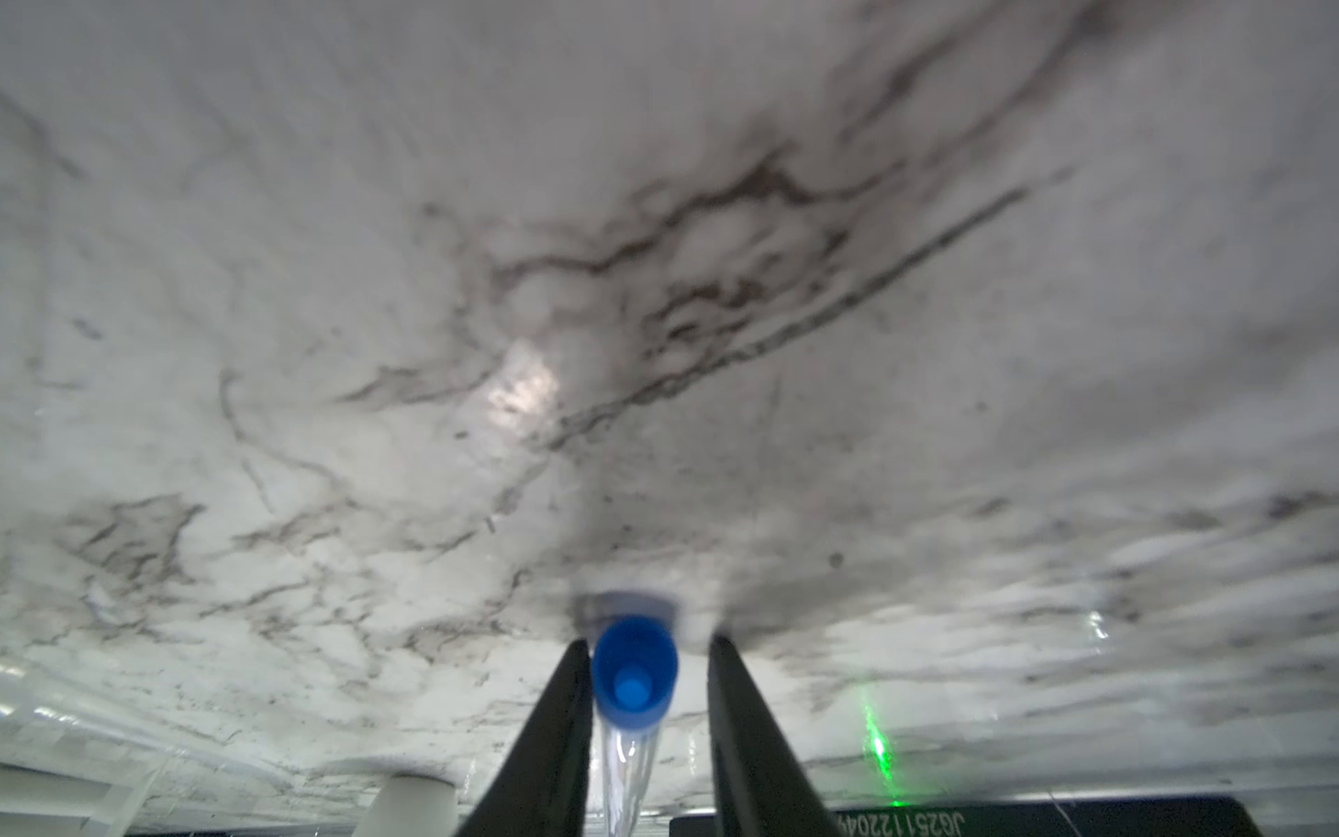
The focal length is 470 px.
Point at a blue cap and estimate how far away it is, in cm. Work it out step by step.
Location: (634, 664)
Edge pixels: (592, 672), (676, 672)
Span in the image = 676 - 592 = 84 px
Real span ≈ 1.5 cm
Distance from the camera = focal length × real span / span in the image = 470 × 1.5 / 84 = 8.4 cm
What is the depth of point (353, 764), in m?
0.18
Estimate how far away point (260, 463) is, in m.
0.07
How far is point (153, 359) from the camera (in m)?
0.05
